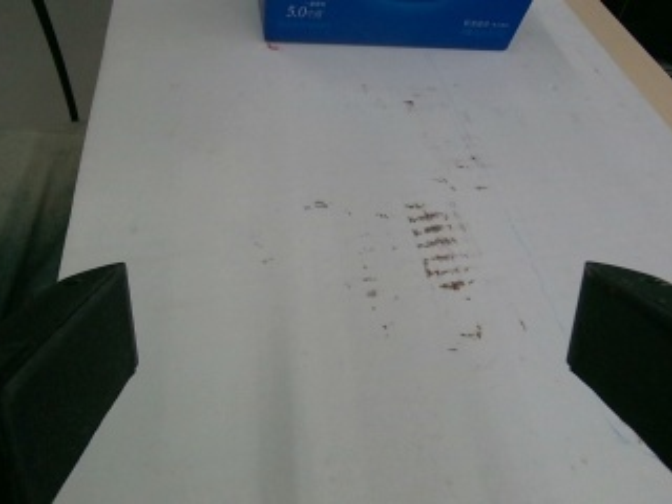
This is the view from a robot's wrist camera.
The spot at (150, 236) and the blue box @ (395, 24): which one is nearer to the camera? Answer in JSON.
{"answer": "spot at (150, 236)"}
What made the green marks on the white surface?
The marks are mostly brown, not green, and the photo doesn't show what made them.
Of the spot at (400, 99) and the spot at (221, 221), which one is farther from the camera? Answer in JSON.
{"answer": "spot at (400, 99)"}
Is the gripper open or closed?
The gripper is open.
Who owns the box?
Can't tell from the photo.
